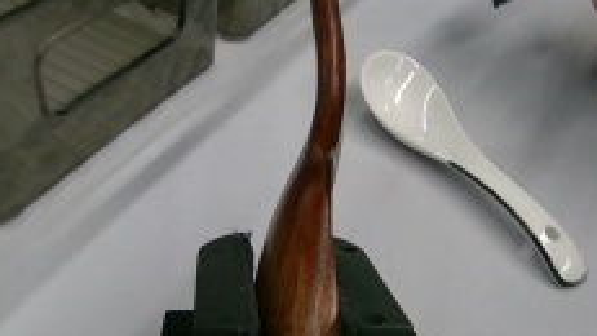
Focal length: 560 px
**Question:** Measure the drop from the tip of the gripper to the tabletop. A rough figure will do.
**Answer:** 8 cm

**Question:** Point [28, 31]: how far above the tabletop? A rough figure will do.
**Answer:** 7 cm

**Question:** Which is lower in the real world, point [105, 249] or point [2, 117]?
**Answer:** point [105, 249]

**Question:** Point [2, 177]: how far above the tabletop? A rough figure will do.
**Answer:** 2 cm

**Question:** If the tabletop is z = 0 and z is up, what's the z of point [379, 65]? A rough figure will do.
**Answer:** 2 cm

